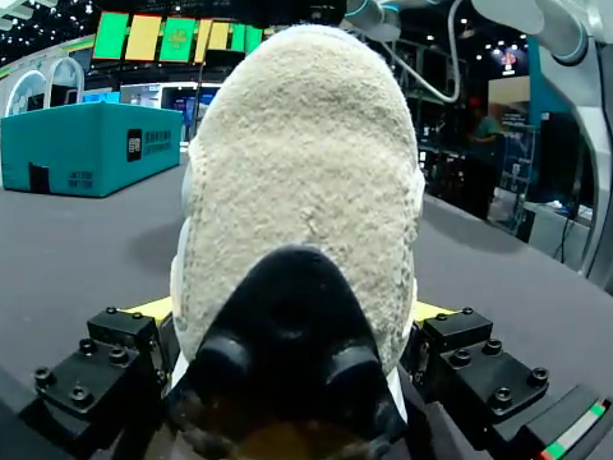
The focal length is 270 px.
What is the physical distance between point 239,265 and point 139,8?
7032 millimetres

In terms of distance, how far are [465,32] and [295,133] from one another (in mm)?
6247

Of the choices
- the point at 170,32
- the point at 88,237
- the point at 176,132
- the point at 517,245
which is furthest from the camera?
the point at 170,32

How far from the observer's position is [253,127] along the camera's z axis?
0.073 metres

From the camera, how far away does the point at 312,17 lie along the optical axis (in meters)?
0.189

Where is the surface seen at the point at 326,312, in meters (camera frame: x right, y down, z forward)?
(0.005, 0.019, 0.061)

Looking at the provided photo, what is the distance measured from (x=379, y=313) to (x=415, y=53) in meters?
2.708

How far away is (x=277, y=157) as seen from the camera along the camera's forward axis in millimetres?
72

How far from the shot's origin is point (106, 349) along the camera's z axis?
0.059m

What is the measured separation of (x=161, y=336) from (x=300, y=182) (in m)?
0.072

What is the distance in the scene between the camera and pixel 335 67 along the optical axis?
0.072 metres

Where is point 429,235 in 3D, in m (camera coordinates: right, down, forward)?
(0.151, 0.010, 0.309)

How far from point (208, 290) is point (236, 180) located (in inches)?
1.21

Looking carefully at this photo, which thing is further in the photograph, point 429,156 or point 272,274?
point 429,156

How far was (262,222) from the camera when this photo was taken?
0.069 meters

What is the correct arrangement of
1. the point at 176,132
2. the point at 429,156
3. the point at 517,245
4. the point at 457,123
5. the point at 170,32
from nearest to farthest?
the point at 517,245, the point at 176,132, the point at 457,123, the point at 429,156, the point at 170,32

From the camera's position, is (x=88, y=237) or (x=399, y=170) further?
(x=88, y=237)

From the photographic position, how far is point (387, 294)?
0.232 ft

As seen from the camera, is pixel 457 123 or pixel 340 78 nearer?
pixel 340 78

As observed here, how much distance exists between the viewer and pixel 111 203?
291 mm

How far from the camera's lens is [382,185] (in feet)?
0.238

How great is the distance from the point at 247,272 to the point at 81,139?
0.393 metres

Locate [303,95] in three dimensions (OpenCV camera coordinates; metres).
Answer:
(-0.001, -0.039, 0.073)
